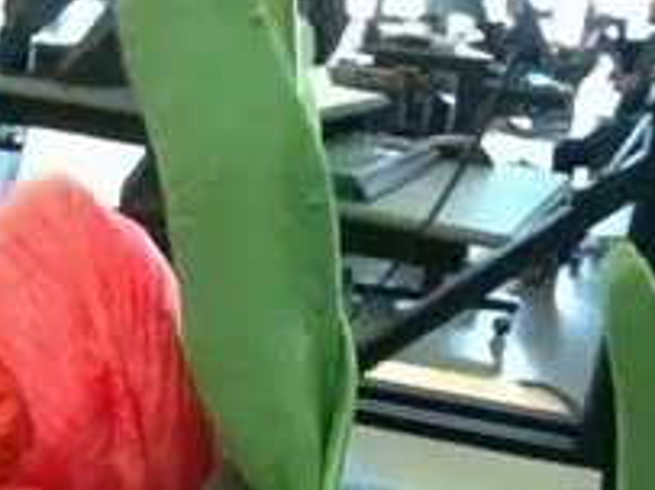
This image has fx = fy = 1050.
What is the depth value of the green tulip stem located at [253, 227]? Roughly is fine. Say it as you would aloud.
nine centimetres

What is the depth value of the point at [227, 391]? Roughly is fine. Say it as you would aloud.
nine centimetres

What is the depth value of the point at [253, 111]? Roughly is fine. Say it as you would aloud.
nine centimetres

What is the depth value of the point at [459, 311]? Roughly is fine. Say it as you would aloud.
eighty centimetres

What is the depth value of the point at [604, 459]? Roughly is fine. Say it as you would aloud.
seventy-nine centimetres

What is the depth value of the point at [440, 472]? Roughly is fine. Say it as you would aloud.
seventy-five centimetres

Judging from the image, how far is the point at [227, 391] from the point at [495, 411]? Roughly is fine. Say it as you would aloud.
seventy-eight centimetres

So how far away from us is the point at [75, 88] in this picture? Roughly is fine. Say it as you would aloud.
one hundred forty-three centimetres

